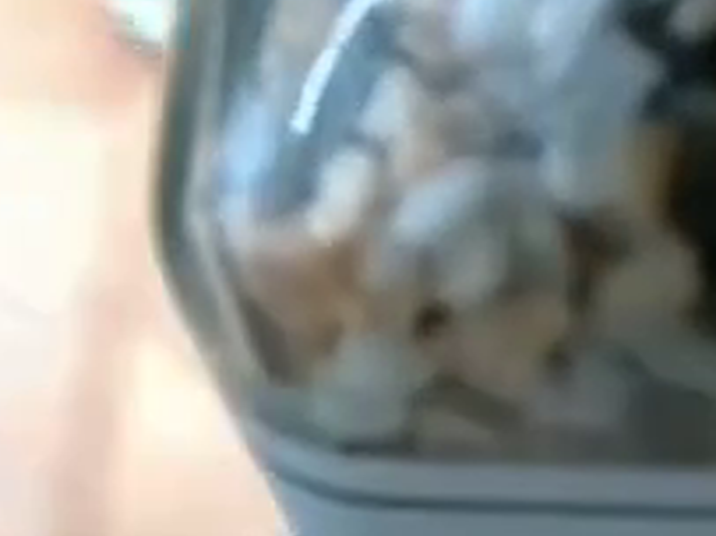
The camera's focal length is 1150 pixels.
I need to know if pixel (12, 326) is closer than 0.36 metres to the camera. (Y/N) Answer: Y.
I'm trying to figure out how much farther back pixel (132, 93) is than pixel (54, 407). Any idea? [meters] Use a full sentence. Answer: Pixel (132, 93) is more remote from the camera than pixel (54, 407) by 0.03 metres.
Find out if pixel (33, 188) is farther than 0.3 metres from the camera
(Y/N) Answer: N.
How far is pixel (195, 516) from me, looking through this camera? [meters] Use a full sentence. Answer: Pixel (195, 516) sits 0.16 metres from the camera.
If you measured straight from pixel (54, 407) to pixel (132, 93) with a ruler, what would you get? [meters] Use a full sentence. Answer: Pixel (132, 93) lies at a distance from pixel (54, 407) of about 0.06 metres.
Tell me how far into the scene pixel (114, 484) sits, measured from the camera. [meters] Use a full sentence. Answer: Pixel (114, 484) lies at roughly 0.16 metres from the camera.
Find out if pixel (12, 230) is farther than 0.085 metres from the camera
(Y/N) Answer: Y.
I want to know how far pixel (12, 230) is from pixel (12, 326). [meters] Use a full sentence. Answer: The estimated distance from pixel (12, 326) to pixel (12, 230) is 0.02 metres.
